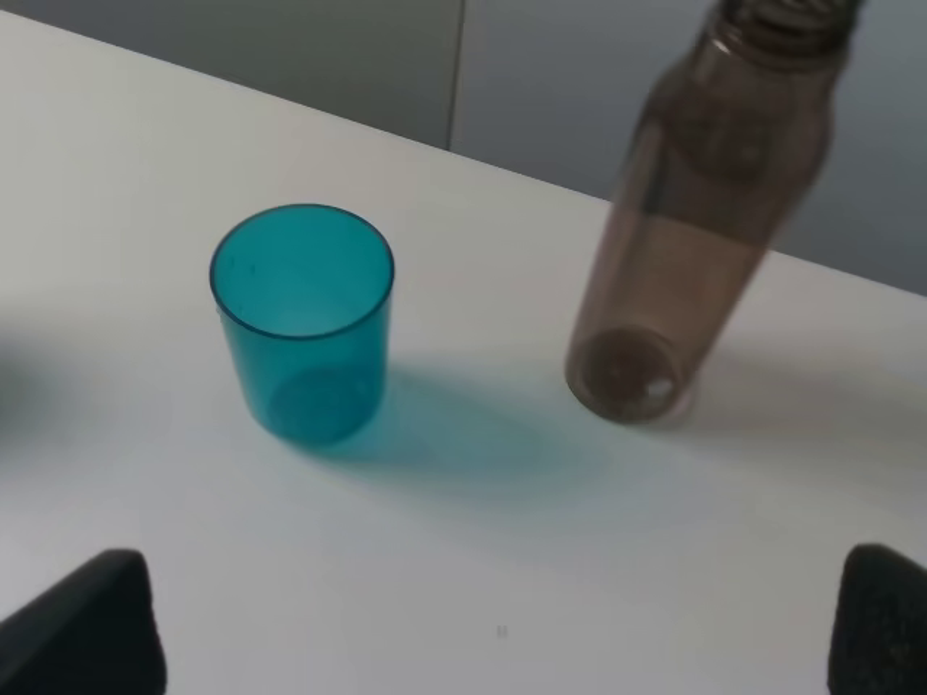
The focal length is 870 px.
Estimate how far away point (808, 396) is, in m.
0.457
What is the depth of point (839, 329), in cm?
48.5
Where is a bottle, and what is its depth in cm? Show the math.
Location: (695, 233)
Edge pixels: (623, 172), (781, 225)
Apparent size = sqrt((781 - 623)^2 + (225 - 172)^2) = 167 px
Actual size ≈ 6.1 cm
Depth = focal length * actual size / apparent size = 870 * 6.1 / 167 = 31.8 cm
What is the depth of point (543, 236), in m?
0.503
